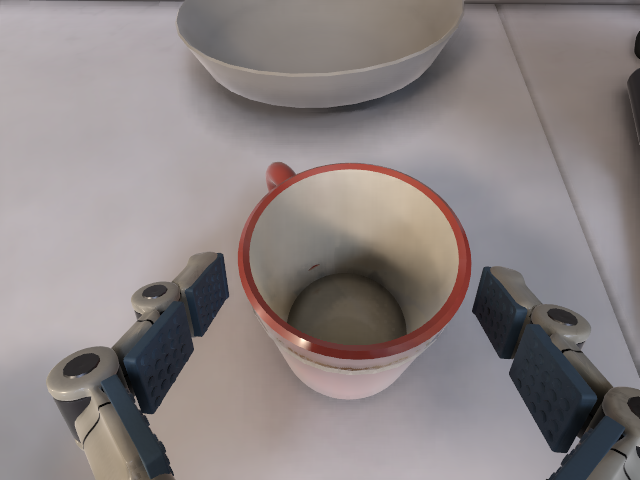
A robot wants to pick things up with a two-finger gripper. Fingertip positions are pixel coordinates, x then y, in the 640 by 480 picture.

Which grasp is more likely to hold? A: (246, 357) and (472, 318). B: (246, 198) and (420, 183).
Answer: A

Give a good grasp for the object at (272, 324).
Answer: [[268, 340], [423, 321]]

